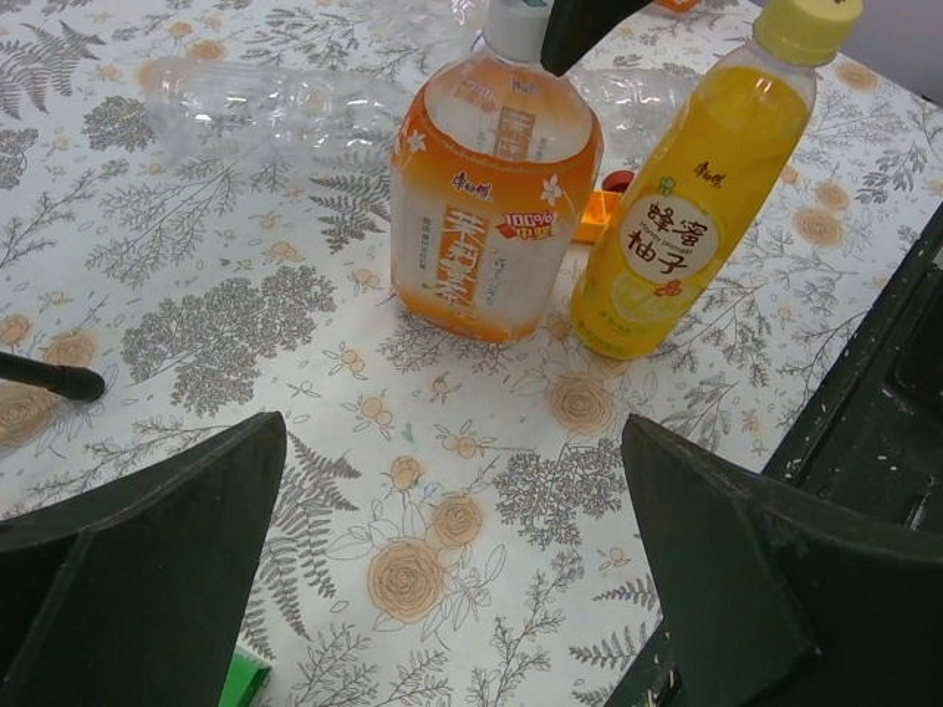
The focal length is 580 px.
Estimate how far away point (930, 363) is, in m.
0.393
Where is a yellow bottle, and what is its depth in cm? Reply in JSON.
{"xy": [685, 206], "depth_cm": 26.1}
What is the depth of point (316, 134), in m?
0.439
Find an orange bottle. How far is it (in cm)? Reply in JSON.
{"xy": [494, 206], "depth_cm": 25.5}
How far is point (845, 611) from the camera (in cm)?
6.4
